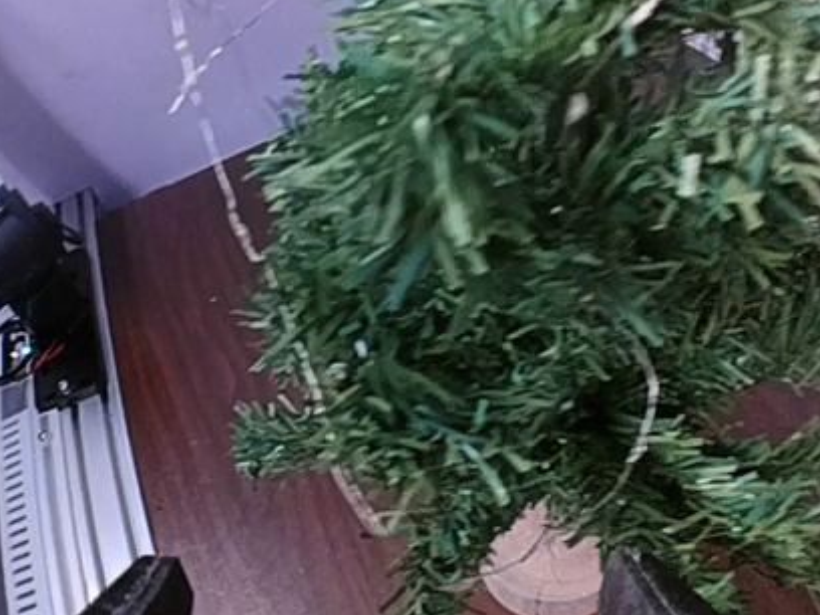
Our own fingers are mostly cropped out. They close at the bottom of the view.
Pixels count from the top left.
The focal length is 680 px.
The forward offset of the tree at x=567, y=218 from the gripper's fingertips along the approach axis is 4.9 cm.
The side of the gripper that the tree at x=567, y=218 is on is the right.
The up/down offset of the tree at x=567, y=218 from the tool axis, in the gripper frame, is 4.1 cm up.
